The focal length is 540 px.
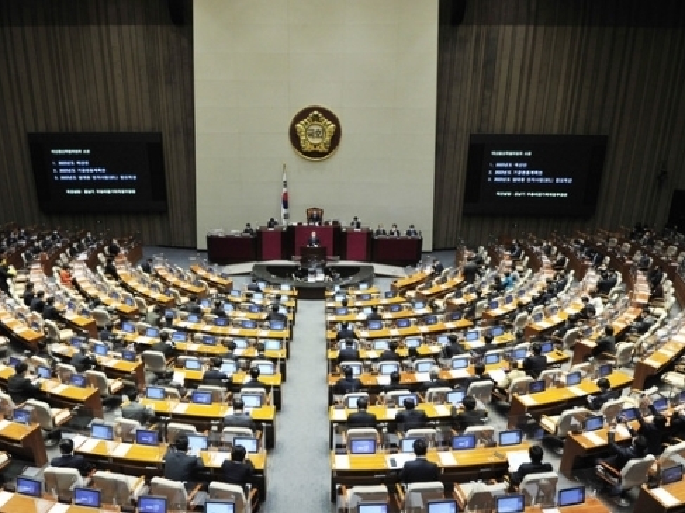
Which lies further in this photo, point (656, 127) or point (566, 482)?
point (656, 127)

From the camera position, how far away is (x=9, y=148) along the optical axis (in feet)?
81.0

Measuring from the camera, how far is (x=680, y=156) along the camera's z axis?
84.7ft

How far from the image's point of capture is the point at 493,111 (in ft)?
82.2

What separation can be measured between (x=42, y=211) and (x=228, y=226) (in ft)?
30.1

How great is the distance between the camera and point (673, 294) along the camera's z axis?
16.7 m

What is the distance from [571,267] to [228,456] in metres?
17.0

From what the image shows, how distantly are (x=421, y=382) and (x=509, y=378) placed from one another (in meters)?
1.76

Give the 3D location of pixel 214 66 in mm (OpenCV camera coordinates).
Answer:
(-5654, -8366, 23613)

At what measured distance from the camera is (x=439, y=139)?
2532 centimetres

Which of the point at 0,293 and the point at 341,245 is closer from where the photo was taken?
the point at 0,293

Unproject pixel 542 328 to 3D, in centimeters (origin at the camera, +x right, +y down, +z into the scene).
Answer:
(488, 176, 1376)

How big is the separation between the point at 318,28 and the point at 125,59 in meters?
8.77

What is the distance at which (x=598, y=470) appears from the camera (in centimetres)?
835

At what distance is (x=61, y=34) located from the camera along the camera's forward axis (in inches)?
925

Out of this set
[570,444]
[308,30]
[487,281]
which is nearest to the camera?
[570,444]

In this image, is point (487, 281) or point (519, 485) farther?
point (487, 281)

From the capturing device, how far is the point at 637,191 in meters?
26.3

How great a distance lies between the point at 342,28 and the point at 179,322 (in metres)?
15.6

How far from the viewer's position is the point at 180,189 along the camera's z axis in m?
25.5

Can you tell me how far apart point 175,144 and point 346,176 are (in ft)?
26.7

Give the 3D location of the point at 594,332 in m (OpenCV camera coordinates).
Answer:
(5.90, 1.79, 13.30)

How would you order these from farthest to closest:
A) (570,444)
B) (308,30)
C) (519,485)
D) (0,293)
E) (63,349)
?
1. (308,30)
2. (0,293)
3. (63,349)
4. (570,444)
5. (519,485)
